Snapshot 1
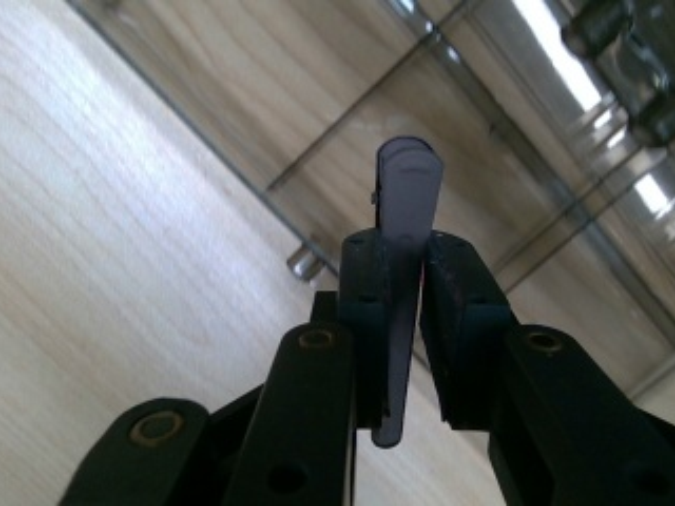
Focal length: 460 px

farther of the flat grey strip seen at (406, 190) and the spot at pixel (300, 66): the spot at pixel (300, 66)
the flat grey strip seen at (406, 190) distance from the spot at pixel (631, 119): 5.5cm
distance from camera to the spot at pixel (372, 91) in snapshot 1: 14.5cm
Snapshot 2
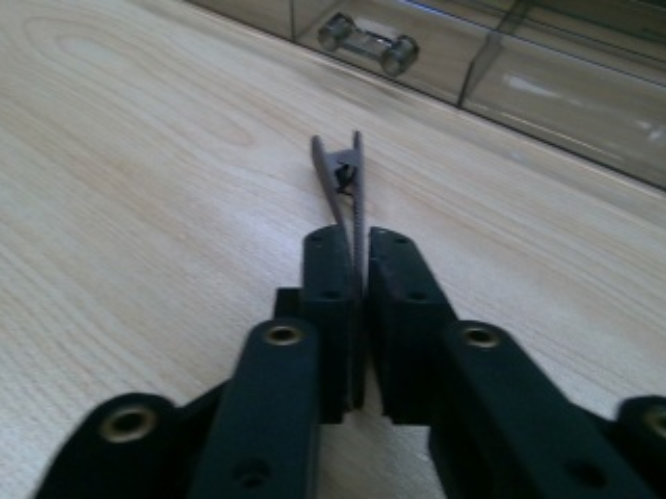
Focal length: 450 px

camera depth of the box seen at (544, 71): 13.5cm
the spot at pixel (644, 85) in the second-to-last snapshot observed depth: 9.3cm
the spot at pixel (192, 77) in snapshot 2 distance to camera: 16.6cm
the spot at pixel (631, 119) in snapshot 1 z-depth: 9.7cm
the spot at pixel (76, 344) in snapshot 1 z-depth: 16.2cm
